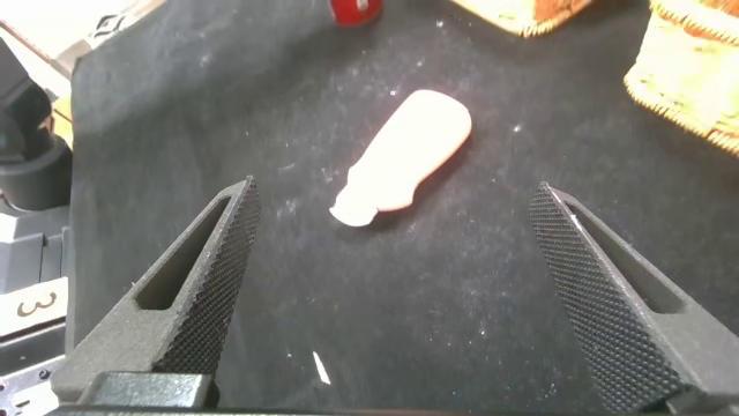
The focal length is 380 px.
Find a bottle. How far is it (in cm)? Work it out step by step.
Location: (424, 132)
Opposite edges: (347, 224), (452, 98)
Span in pixels = √((452 - 347)² + (224 - 98)²) = 164 px
Real span ≈ 11.9 cm
Distance from the camera = focal length × real span / span in pixels = 380 × 11.9 / 164 = 27.6 cm
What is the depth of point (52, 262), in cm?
43.2
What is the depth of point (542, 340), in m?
0.198
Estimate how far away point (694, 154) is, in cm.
22.1
